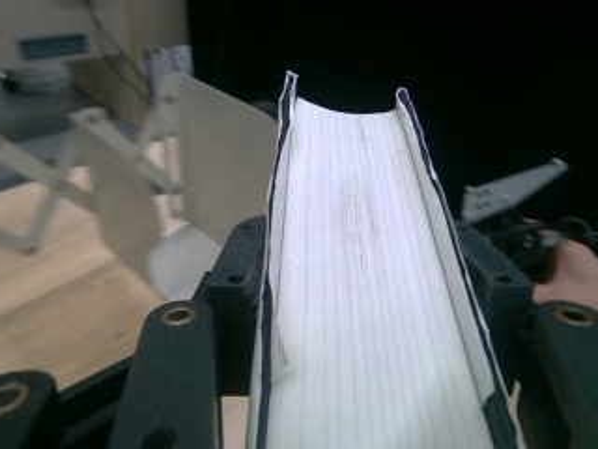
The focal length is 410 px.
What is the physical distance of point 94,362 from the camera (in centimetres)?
32.2

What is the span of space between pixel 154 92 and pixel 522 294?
1912 mm

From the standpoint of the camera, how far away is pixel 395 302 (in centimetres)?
8.3

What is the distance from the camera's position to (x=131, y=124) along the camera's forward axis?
5.731ft

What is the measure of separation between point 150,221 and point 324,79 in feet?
3.902

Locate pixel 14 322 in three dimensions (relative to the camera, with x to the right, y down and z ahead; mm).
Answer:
(-235, 81, 337)

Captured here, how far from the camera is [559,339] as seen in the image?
6.1cm

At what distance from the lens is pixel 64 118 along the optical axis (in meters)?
1.719

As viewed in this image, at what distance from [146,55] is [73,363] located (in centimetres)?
160.5

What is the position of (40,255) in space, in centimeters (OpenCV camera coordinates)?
(-25.0, 3.0, 39.4)

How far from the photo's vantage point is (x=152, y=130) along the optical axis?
36.6 centimetres

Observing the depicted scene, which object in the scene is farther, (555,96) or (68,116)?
(68,116)

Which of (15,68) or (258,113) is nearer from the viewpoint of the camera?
(258,113)

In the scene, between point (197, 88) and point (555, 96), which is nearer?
point (197, 88)

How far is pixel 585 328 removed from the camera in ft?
0.207

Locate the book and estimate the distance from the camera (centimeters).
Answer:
(359, 281), 8.6 centimeters

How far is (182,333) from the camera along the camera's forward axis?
0.212 ft
